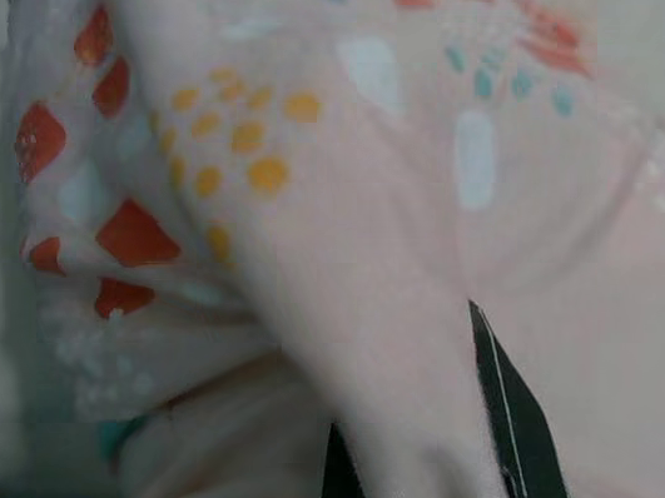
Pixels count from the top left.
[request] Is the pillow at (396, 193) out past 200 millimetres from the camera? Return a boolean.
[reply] false
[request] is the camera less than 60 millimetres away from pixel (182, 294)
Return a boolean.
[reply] false
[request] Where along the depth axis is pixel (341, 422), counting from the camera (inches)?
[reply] Estimated at 3 inches.
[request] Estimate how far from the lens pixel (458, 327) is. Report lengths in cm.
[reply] 7 centimetres or so.
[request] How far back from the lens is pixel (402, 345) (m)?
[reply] Close to 0.07 metres.
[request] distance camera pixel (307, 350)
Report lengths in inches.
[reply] Estimated at 3 inches.
